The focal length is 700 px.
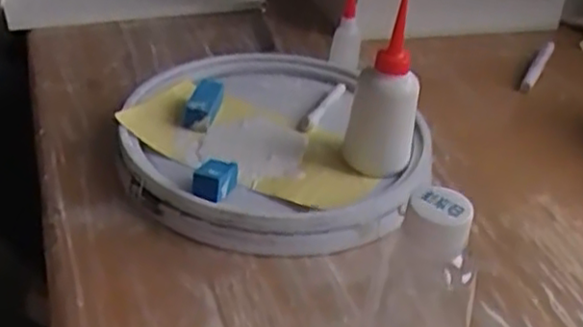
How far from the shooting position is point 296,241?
57.4 cm

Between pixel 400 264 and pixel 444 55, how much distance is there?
0.410m

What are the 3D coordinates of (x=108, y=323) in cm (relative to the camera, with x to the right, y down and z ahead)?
(-13.1, 11.4, 50.5)

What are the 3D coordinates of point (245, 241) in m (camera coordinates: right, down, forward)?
(-0.037, 0.063, 0.568)

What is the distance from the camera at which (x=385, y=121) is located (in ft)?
2.093

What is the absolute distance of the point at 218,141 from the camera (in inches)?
26.53

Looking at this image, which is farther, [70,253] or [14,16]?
[14,16]

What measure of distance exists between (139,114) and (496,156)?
425 millimetres

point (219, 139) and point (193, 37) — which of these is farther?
point (193, 37)

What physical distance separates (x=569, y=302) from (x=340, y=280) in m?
0.185

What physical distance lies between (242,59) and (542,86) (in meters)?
0.392

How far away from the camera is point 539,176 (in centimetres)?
82.4

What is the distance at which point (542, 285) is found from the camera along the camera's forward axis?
22.47 inches

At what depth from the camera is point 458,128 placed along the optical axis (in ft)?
2.740

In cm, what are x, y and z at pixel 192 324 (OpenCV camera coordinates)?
(-7.1, 11.6, 50.7)

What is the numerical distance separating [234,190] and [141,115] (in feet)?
0.474

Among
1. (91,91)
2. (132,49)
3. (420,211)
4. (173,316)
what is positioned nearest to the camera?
(420,211)

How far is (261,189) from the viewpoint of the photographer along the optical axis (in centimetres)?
60.5

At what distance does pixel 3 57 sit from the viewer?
93.4 centimetres

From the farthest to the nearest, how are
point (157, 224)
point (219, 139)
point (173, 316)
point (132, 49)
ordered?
point (132, 49) → point (219, 139) → point (157, 224) → point (173, 316)

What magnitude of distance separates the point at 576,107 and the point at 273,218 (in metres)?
0.462

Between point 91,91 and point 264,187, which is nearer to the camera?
point 264,187

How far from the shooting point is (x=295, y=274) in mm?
570
